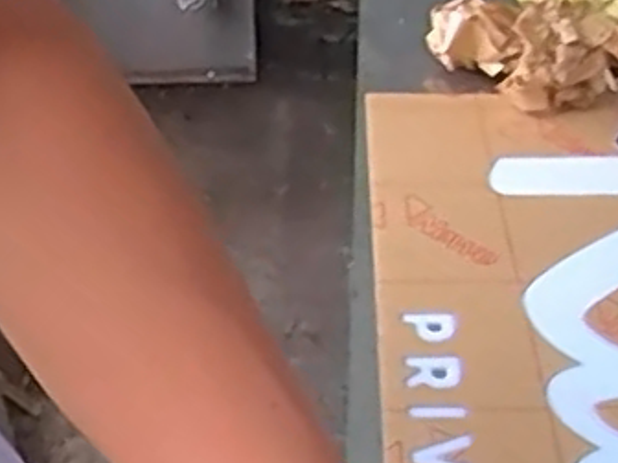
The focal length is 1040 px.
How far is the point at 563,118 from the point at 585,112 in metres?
0.018

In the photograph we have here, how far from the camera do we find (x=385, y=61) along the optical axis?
2.798 feet

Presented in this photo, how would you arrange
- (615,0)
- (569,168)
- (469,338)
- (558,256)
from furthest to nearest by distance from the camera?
(615,0) → (569,168) → (558,256) → (469,338)

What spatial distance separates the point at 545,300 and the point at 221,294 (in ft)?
1.048

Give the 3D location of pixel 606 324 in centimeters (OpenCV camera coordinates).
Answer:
(16.3, 5.1, 56.9)

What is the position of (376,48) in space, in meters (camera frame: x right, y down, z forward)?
(0.056, -0.151, 0.858)

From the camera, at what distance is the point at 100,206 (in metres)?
0.291

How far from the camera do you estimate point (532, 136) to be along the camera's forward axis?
2.409 feet

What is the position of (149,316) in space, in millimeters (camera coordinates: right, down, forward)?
(-44, 24, 290)

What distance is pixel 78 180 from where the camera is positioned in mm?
289

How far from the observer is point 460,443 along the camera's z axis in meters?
0.499

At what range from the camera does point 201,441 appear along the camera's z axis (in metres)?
0.288

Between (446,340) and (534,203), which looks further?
(534,203)

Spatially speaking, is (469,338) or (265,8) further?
(265,8)

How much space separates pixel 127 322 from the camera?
0.950ft

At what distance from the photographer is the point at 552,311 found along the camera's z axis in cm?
57.6

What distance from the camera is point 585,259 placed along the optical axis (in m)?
0.610

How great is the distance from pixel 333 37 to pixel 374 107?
1.707m

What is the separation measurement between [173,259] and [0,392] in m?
1.350

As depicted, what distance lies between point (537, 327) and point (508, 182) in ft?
0.484

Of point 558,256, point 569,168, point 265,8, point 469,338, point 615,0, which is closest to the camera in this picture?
point 469,338

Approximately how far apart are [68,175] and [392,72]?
1.909ft

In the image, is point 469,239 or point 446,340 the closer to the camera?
point 446,340
